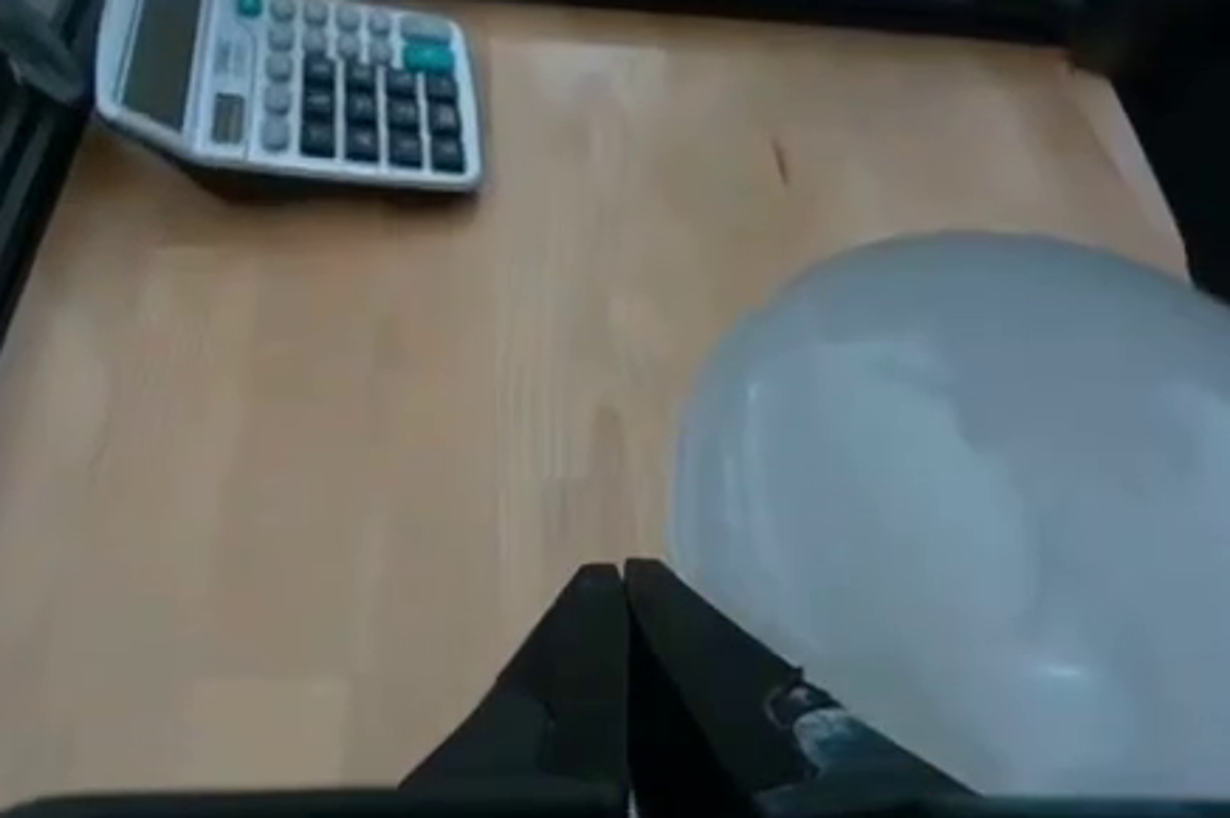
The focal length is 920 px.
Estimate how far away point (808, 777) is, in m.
0.060
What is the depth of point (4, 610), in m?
0.254
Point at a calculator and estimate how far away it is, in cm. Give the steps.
Position in the image: (260, 77)
Endpoints: (98, 41), (481, 138)
Size in the image = √((481 − 98)² + (138 − 41)²) = 395 px
Actual size ≈ 14.4 cm
Depth = focal length × actual size / size in the image = 920 × 14.4 / 395 = 33.5 cm
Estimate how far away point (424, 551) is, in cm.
28.0
